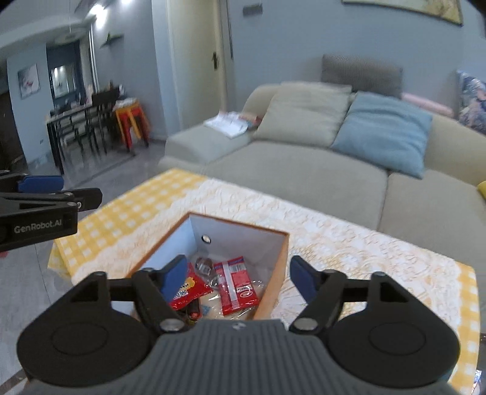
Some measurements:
A gripper closing on the red packet @ 237,291 needs an opening of about 5.6 cm.
Between the red packet @ 237,291 and the blue cushion @ 385,132, the lens is nearest to the red packet.
